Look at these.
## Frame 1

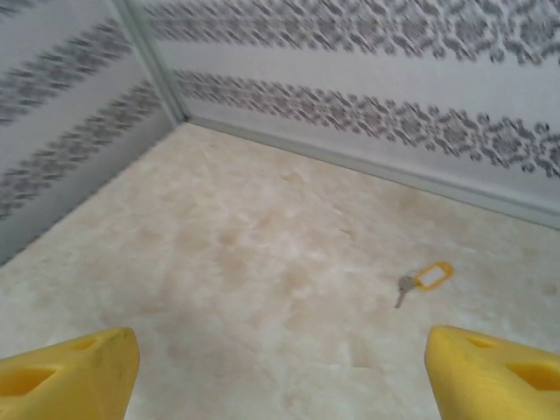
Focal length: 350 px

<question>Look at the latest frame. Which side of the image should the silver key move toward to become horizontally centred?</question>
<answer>Left</answer>
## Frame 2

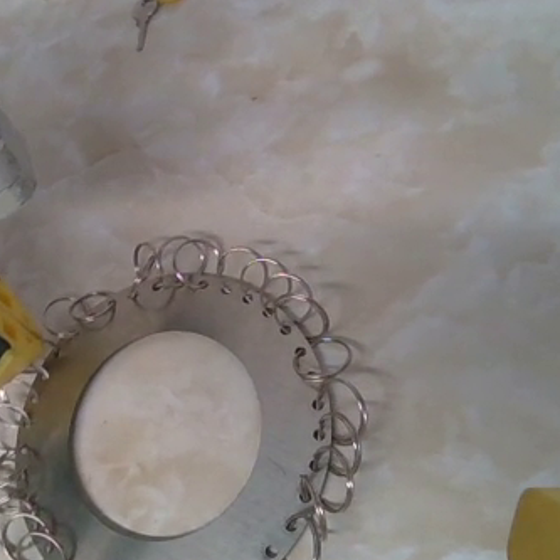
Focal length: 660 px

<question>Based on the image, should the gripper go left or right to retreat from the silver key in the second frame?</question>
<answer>Right</answer>
